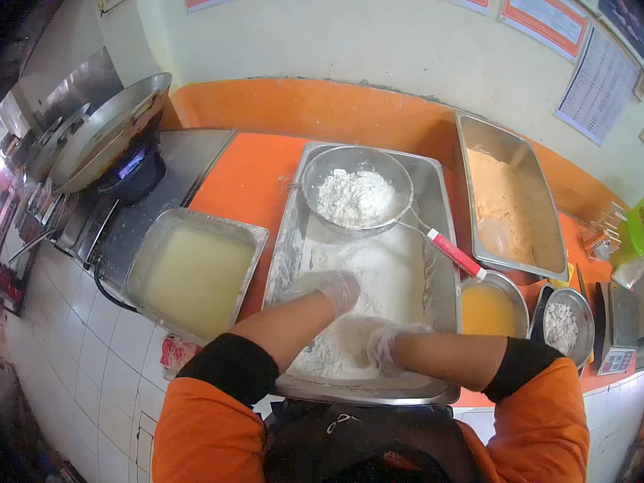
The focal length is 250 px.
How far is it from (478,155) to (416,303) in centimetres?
59.0

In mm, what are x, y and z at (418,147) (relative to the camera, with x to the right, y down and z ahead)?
(386, -379, 892)

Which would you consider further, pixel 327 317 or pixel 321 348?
pixel 321 348

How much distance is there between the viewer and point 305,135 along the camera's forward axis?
98.3cm

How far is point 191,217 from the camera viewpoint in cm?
51.7

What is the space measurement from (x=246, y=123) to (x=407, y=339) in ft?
3.40

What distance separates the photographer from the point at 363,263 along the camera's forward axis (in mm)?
540

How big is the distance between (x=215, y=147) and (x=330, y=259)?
0.63 m

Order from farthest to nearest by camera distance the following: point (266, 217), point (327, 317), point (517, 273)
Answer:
point (266, 217) → point (517, 273) → point (327, 317)

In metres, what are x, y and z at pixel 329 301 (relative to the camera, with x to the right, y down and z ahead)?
(0.011, 0.092, 0.372)

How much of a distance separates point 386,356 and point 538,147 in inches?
33.80

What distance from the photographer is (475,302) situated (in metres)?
0.48

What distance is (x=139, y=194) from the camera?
26.08 inches

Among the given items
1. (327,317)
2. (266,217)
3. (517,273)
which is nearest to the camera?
(327,317)

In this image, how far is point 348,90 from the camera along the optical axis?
0.73 meters

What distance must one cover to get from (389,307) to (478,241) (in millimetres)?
231

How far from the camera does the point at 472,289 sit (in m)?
0.48

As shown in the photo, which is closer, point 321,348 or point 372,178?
point 321,348

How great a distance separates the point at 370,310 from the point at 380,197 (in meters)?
0.24

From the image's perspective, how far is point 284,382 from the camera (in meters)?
0.39

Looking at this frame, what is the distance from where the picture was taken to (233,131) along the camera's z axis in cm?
80.3

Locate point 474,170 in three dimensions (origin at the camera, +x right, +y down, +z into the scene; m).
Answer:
(0.503, -0.236, 0.684)
